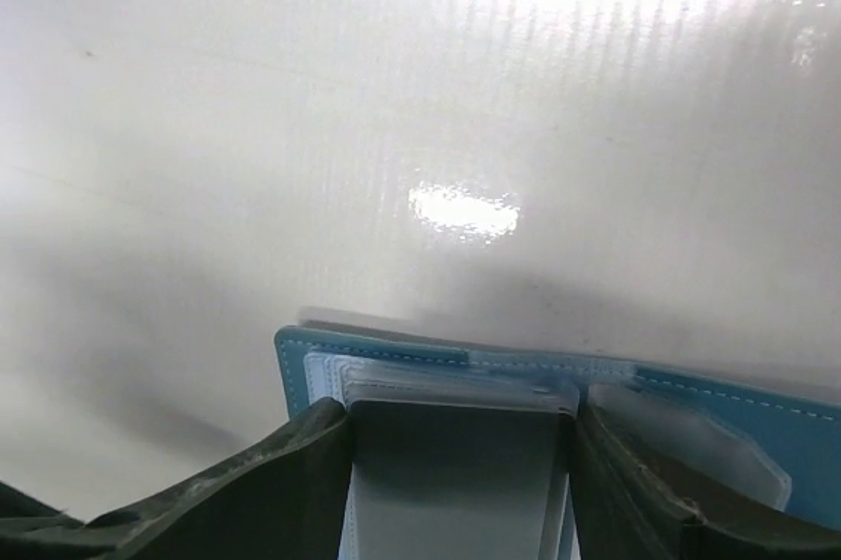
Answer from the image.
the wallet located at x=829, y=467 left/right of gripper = right
